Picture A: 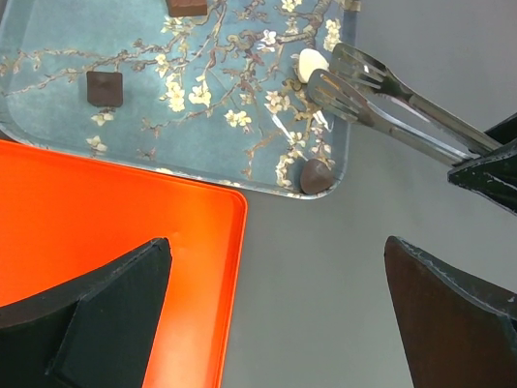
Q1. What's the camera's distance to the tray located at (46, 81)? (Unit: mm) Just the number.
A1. 315

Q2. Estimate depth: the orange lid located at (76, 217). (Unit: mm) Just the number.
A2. 305

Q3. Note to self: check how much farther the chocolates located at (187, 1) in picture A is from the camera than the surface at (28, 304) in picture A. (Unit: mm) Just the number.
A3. 260

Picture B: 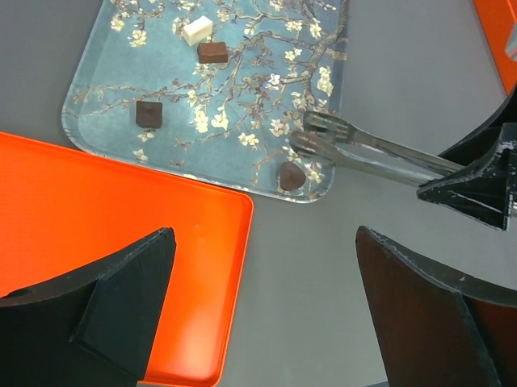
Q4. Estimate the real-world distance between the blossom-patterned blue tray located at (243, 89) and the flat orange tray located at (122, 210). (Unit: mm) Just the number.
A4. 202

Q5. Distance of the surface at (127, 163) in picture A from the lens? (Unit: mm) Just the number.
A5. 311

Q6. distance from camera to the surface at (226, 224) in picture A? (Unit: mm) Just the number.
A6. 339

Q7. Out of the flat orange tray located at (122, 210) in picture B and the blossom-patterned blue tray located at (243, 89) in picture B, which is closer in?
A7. flat orange tray

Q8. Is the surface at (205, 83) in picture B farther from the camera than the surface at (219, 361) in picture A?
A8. yes

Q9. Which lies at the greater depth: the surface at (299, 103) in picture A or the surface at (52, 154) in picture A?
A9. surface at (299, 103) in picture A

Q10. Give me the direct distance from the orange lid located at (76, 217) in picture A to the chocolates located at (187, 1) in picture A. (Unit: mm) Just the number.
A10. 214

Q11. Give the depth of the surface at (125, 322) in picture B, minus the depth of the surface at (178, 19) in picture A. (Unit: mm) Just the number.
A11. -256

